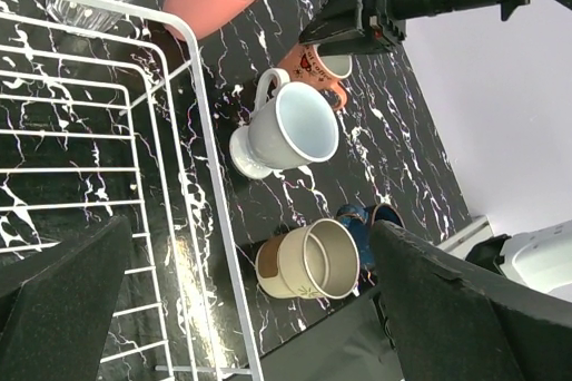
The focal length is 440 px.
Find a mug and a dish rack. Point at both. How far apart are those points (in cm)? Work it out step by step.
Mug: at (296, 117), depth ≈ 47.1 cm
Dish rack: at (45, 100), depth ≈ 37.7 cm
Gap across the image ≈ 22.8 cm
Depth gap = 47.1 − 37.7 = 9.4 cm
Total distance = √(gap across the image² + depth gap²) = √(22.8² + 9.4²) = 24.7 cm
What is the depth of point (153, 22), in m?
0.48
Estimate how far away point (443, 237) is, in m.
0.72
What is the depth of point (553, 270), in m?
0.46
